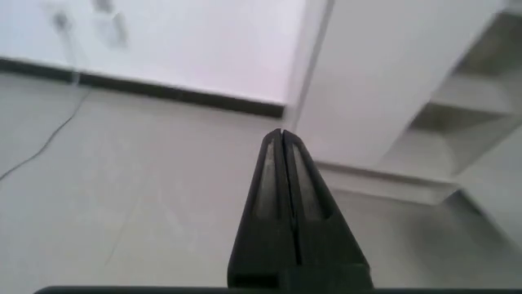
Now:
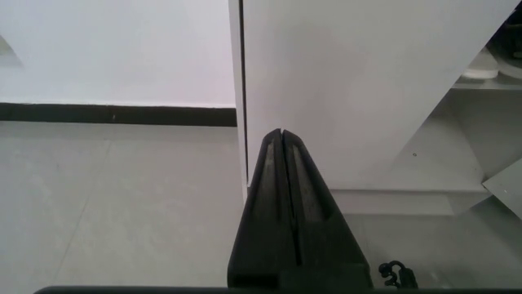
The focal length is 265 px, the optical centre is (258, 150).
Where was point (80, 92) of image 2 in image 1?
[162, 73]
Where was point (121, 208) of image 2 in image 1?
[185, 163]
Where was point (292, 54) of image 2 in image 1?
[344, 66]
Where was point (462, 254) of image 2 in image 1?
[432, 228]
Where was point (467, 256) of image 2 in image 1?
[436, 231]
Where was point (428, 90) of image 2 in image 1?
[417, 98]
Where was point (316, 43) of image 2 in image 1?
[358, 62]
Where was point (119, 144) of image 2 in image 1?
[183, 117]
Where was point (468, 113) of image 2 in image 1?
[448, 126]
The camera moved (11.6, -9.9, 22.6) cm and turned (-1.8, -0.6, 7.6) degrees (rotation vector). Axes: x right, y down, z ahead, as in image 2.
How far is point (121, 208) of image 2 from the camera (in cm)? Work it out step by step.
In image 1: (185, 163)
Lens distortion: small
Corrected for the turn = (185, 163) rotated by (1.8, 0.6, -7.6) degrees = (190, 164)
Parallax in x = 190 - 121 = 69 px
Pixels from centre = 190 - 258 = -68 px
Depth = (focal length * move right - pixels from centre * move ahead) / parallax = (265 * 11.6 - (-68) * 22.6) / 69 = (3074 - (-1536.8)) / 69 = 4610.8 / 69 = 66.8 cm
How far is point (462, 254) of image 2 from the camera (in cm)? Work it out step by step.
In image 1: (432, 228)
Lens distortion: small
Corrected for the turn = (432, 228) rotated by (1.8, 0.6, -7.6) degrees = (443, 196)
Parallax in y = 196 - 254 = -58 px
Pixels from centre = 196 - 150 = 46 px
Depth = (focal length * move down - pixels from centre * move ahead) / parallax = (265 * (-9.9) - 46 * 22.6) / (-58) = (-2623.5 - 1039.6) / (-58) = -3663.1 / (-58) = 63.2 cm
